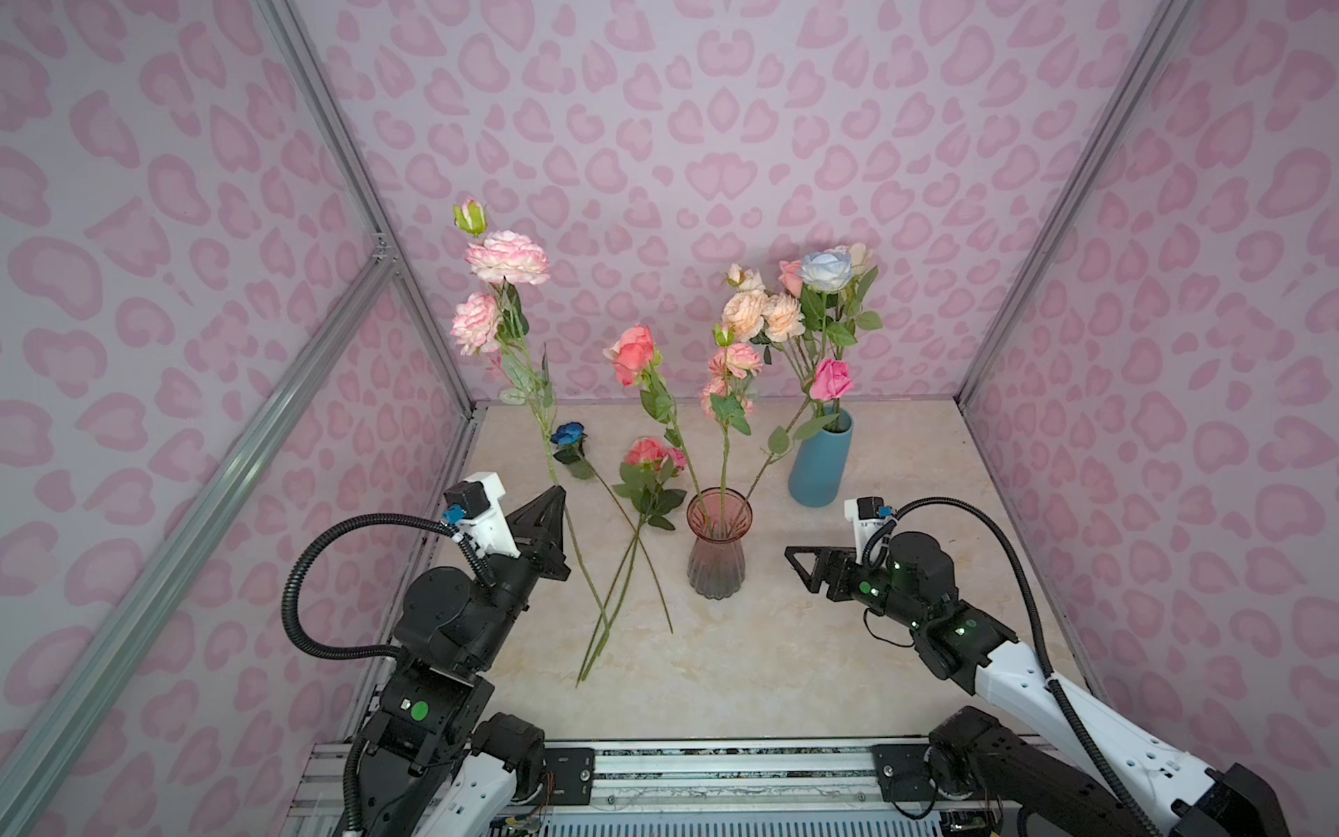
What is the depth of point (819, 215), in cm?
94.4
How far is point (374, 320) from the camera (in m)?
0.941
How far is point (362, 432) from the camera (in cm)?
91.0
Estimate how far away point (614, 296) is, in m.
1.059
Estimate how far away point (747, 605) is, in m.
0.918
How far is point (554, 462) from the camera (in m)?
1.127
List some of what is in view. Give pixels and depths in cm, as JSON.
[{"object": "coral rose spray", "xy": [729, 401], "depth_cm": 69.9}, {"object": "red glass vase", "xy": [720, 517], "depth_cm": 82.8}, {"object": "teal ceramic vase", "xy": [819, 467], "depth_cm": 100.7}, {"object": "magenta rose stem", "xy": [830, 380], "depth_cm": 64.9}, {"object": "pale blue rose stem", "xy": [826, 272], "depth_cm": 73.1}, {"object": "salmon pink rose stem", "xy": [634, 355], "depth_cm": 70.0}]
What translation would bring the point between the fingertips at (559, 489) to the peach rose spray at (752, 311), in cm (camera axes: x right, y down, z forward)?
24.5, -24.1, 10.3
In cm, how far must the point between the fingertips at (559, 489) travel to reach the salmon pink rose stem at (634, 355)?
20.5
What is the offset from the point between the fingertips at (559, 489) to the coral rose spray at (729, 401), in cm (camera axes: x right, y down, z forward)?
21.0, -11.2, 6.8
